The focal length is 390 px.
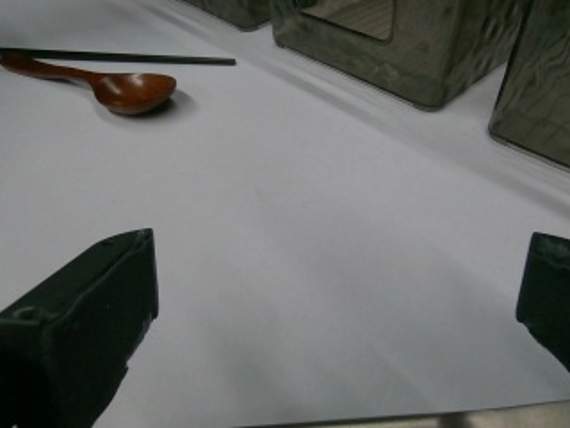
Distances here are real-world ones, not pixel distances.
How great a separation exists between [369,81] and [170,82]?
12.7 centimetres

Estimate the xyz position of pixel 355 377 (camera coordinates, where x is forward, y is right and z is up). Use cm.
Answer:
(12.8, 2.4, -5.4)

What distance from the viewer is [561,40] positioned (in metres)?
0.158

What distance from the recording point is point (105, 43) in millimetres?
339

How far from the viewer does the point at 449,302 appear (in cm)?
14.1

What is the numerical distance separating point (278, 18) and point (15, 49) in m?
0.246

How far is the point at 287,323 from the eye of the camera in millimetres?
144

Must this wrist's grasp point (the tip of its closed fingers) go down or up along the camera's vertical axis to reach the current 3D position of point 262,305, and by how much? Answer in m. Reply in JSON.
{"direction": "down", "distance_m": 0.029}

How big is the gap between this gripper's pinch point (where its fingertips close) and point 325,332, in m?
0.046

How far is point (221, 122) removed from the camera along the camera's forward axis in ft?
0.780

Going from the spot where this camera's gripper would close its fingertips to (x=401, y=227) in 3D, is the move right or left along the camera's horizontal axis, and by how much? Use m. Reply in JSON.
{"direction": "right", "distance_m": 0.038}

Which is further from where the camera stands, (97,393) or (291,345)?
(291,345)

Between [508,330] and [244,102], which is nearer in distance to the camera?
[508,330]

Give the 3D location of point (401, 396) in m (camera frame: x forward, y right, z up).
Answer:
(0.122, 0.037, -0.058)

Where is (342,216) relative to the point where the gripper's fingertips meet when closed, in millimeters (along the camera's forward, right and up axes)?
(63, 14, 5)

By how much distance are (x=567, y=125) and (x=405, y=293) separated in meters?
0.111

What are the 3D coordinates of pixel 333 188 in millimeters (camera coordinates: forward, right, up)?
(188, 24, 13)

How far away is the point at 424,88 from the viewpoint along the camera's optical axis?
0.705ft

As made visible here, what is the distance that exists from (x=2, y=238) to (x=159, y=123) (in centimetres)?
10.5

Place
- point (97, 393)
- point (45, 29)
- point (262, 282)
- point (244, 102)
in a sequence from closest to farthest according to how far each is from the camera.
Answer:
point (97, 393) < point (262, 282) < point (244, 102) < point (45, 29)

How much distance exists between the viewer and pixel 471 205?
0.554 ft

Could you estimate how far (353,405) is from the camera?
12.2cm

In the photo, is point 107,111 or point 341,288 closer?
point 341,288

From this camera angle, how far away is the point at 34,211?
20.4 centimetres

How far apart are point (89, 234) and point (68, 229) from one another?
1.3 cm

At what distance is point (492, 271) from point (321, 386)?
78 mm

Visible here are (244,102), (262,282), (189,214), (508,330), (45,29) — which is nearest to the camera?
(508,330)
